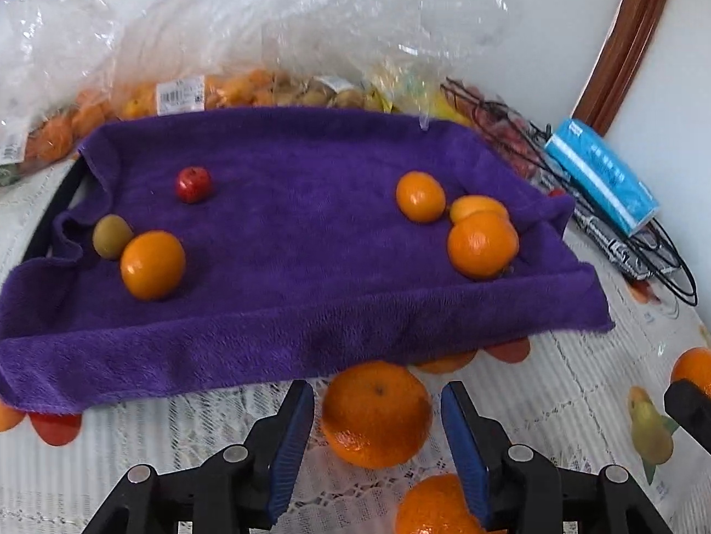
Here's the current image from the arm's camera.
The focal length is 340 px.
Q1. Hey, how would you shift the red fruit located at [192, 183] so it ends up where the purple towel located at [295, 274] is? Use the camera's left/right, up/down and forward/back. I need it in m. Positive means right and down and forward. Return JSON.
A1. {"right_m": 0.072, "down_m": 0.059, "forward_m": -0.004}

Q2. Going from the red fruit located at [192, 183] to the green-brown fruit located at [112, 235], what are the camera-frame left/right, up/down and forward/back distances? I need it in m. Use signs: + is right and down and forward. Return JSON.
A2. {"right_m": -0.027, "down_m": 0.038, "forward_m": -0.041}

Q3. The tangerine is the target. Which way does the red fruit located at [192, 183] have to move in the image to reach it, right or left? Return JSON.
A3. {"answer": "right"}

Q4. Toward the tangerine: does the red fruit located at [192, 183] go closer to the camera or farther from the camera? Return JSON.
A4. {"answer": "closer"}

